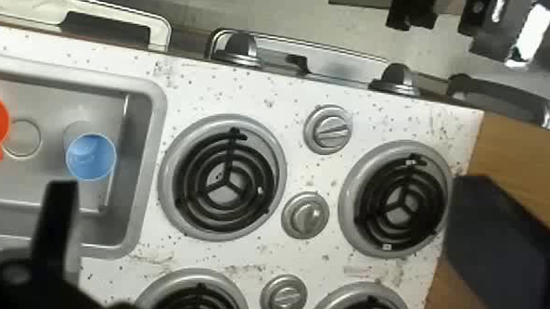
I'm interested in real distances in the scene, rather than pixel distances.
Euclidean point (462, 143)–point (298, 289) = 228 mm.
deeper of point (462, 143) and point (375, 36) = Point (375, 36).
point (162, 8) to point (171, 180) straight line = 587 mm.
